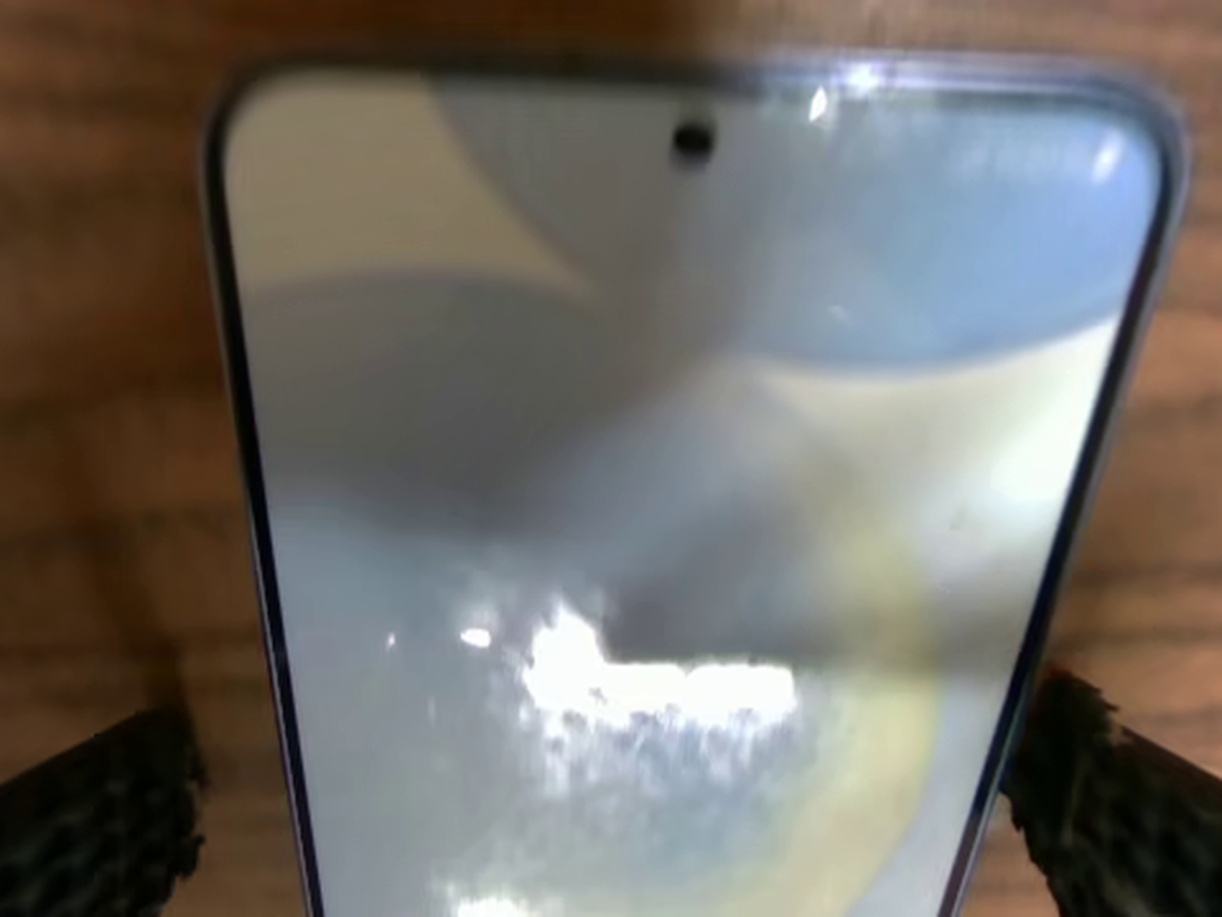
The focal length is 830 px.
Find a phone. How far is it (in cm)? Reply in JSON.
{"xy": [681, 329], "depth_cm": 7.0}
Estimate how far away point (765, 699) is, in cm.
8.6
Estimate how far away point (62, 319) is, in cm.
7.4
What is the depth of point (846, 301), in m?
0.070
